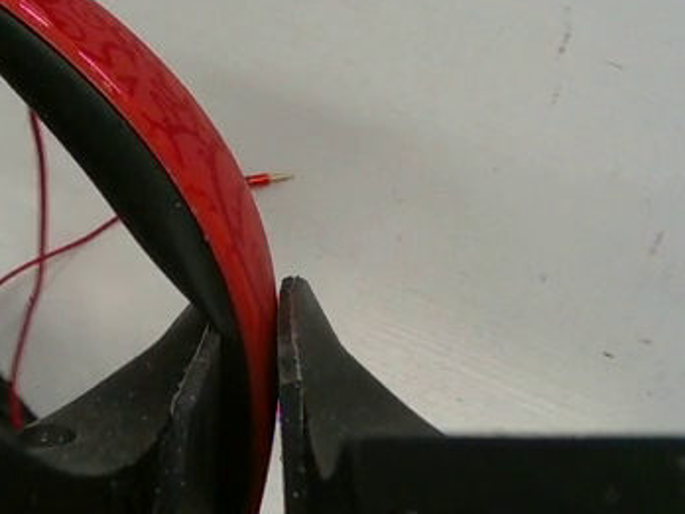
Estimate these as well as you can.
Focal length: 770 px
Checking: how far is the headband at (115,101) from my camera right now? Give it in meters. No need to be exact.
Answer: 0.10
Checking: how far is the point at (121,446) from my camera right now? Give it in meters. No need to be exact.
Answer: 0.07
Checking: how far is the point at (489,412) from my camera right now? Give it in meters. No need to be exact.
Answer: 0.42
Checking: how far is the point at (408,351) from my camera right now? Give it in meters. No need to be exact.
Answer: 0.43
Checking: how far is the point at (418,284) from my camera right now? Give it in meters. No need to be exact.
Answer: 0.44
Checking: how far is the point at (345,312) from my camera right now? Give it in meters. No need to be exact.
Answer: 0.44
